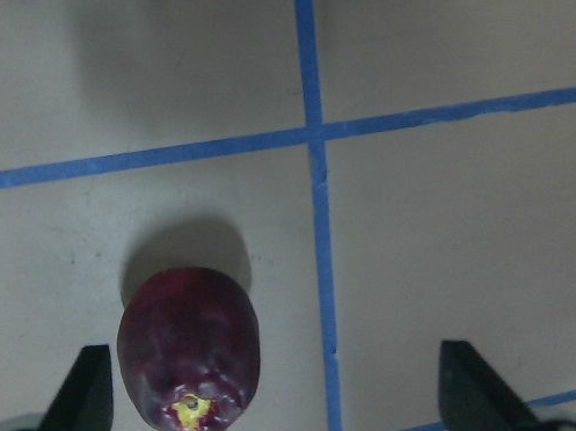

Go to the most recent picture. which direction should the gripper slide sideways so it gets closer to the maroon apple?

Left

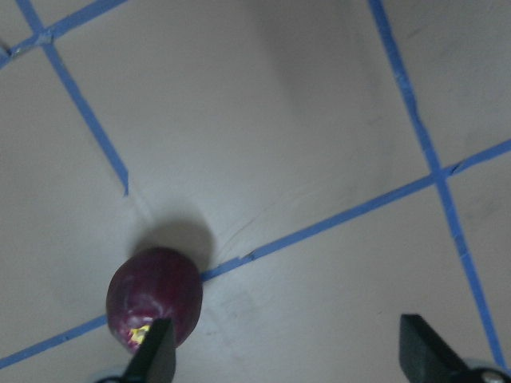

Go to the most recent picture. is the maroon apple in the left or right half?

Left

